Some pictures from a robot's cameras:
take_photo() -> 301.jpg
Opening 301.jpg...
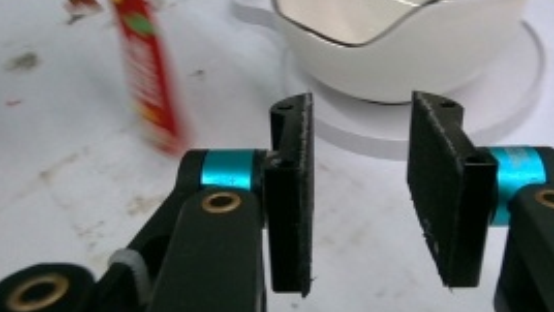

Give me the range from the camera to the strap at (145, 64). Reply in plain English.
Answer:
It's 9.7in away.
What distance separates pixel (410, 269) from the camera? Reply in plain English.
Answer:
7.7in from the camera.
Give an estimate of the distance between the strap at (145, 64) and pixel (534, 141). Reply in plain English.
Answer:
Best guess: 8.4in.
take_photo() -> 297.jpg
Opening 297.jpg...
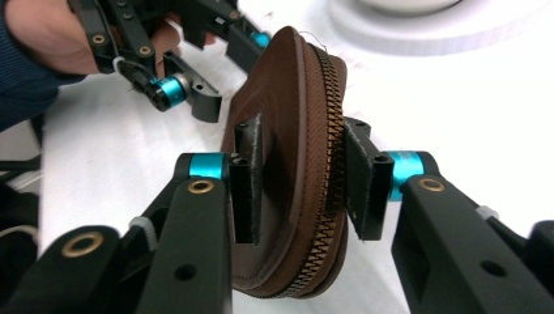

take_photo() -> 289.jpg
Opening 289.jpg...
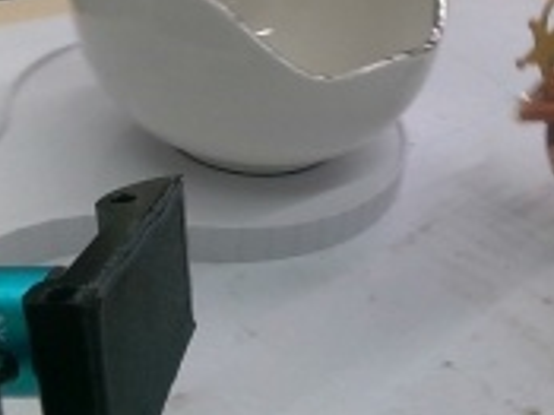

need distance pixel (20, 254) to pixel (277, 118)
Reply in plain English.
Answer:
Just about 3.6in.
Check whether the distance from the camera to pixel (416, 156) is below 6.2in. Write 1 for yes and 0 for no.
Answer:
0
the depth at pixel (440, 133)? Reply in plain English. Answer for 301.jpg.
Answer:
It's 3.6in away.
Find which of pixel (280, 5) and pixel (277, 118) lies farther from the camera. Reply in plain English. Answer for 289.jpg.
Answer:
Pixel (280, 5), it's more distant.
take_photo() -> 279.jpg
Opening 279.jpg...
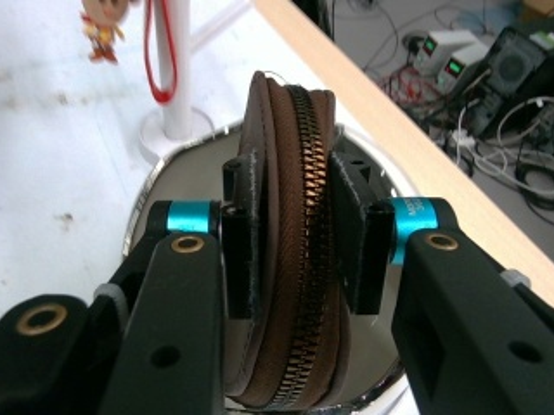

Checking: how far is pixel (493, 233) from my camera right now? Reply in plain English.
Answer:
11.5in or so.
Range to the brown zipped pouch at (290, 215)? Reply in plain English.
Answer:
Close to 3.9in.
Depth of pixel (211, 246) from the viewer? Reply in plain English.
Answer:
It's roughly 2.9in from the lens.
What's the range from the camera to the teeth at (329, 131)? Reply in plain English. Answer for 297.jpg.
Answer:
Approximately 3.8in.
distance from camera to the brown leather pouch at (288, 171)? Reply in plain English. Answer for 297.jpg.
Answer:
It's roughly 3.7in from the lens.
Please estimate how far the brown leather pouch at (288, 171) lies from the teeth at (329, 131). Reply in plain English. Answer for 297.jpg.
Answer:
About 0.8in.
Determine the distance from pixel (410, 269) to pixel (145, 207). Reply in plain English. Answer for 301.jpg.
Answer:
About 5.6in apart.
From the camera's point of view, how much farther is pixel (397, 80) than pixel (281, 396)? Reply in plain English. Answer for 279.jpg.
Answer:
58.7in behind.
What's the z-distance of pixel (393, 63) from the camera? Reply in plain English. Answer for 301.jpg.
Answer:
Pixel (393, 63) sits about 7.9in away.
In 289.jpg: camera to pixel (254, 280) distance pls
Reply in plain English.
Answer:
Roughly 9.3in.
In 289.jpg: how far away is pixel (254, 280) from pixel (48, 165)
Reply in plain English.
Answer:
That's roughly 3.4in.
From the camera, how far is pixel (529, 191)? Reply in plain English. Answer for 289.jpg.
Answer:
Around 12.5in.
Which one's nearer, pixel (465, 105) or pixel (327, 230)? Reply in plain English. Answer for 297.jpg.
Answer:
Pixel (327, 230), it seems.
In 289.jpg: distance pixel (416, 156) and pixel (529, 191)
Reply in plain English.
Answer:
Approximately 2.2in.
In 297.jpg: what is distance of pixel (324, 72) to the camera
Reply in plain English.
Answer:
About 4.2in.
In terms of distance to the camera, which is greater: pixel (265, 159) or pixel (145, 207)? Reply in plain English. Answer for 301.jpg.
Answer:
Probably pixel (145, 207).
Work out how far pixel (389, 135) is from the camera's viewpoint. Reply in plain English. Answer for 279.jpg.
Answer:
Approximately 13.4in.
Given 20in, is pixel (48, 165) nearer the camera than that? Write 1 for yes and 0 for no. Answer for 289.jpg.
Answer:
1
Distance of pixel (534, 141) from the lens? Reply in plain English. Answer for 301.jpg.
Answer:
Roughly 9.2in.
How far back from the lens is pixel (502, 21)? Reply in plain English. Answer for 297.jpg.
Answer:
Pixel (502, 21) sits about 7.0in away.
